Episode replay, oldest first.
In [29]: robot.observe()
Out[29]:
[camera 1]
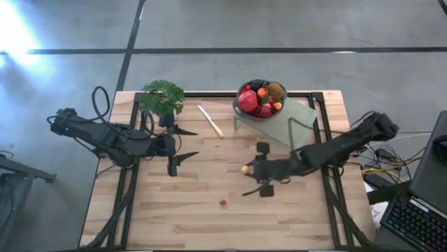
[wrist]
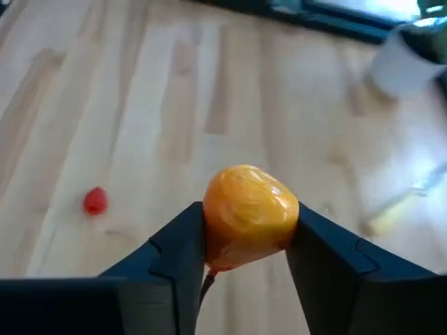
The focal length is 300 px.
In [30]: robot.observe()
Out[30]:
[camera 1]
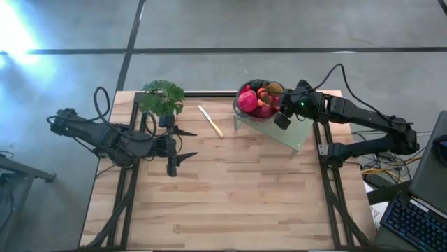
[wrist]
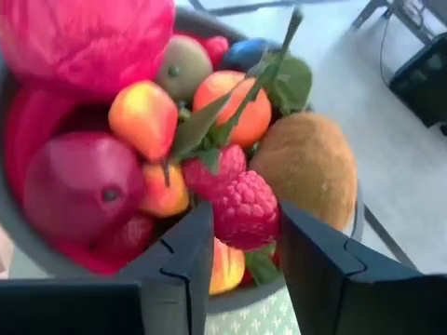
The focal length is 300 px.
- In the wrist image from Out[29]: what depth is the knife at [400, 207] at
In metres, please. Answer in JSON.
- {"estimate_m": 0.387}
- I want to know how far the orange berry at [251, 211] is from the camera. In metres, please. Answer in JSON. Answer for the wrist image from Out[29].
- {"estimate_m": 0.084}
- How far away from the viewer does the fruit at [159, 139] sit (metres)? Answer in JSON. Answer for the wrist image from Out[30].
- {"estimate_m": 0.137}
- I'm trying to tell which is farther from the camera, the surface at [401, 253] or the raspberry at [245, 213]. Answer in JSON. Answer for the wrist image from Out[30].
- {"estimate": "surface at [401, 253]"}
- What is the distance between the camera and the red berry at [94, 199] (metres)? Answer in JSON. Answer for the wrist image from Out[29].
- {"estimate_m": 0.297}
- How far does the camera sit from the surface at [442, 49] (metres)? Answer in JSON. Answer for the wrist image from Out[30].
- {"estimate_m": 2.044}
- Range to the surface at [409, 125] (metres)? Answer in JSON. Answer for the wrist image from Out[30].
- {"estimate_m": 2.248}
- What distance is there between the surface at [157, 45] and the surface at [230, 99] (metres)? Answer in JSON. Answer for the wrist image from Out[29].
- {"estimate_m": 0.140}
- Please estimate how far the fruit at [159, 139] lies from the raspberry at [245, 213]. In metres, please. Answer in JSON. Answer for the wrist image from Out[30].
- {"estimate_m": 0.059}
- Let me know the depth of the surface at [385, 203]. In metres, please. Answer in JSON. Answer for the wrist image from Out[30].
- {"estimate_m": 1.773}
